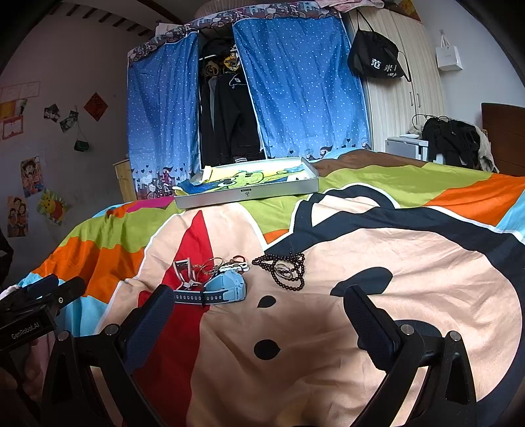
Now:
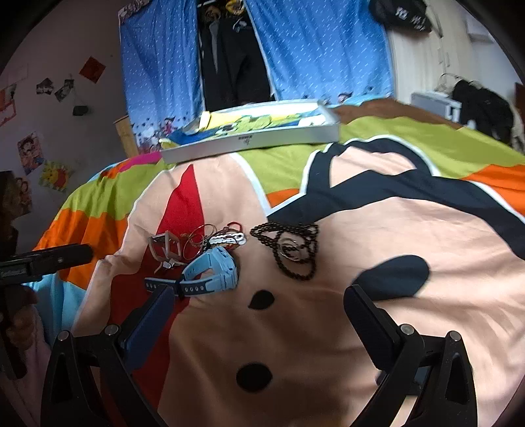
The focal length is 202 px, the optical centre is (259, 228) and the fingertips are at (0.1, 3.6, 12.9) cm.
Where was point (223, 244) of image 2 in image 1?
[232, 270]
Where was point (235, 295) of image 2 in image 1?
[245, 302]
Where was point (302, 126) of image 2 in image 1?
[289, 181]
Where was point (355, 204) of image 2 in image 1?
[331, 237]
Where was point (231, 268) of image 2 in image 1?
[241, 283]
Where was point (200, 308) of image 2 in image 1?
[219, 312]
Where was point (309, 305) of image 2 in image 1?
[303, 304]
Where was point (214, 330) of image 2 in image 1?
[232, 324]
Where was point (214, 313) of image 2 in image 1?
[230, 314]
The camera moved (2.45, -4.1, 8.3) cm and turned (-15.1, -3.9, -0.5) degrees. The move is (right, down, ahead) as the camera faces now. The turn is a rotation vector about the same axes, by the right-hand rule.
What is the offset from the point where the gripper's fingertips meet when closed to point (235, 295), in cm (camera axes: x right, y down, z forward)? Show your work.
Match in image 1: (245, 302)
Lens distortion: small
Corrected for the turn = (245, 302) rotated by (15.1, 3.9, 0.5) degrees = (259, 246)
Parallax in y = 246 - 295 = -49 px
Pixels from centre = 246 - 228 = 18 px
Depth = (focal length * move down - pixels from centre * move ahead) / parallax = (202 * (-4.1) - 18 * 8.3) / (-49) = (-828.2 - 149.4) / (-49) = -977.6 / (-49) = 20.0 cm
Right of the camera ~ -2.4 cm
Down from the camera ~ 6.8 cm
Offset = (right, down, depth) - fingertips = (-2.4, 6.8, 20.0) - (0.1, 3.6, 12.9) = (-2.5, 3.2, 7.1) cm
Is that point where the fingertips would close? no
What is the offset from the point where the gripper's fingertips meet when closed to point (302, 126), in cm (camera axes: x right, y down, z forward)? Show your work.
Match in image 1: (289, 181)
Lens distortion: too large to triangulate
Estimated depth ~ 29.0 cm
Right of the camera ~ 6.9 cm
Down from the camera ~ -16.4 cm
Offset = (right, down, depth) - fingertips = (6.9, -16.4, 29.0) - (0.1, 3.6, 12.9) = (6.8, -20.0, 16.1) cm
Is that point where the fingertips would close? no
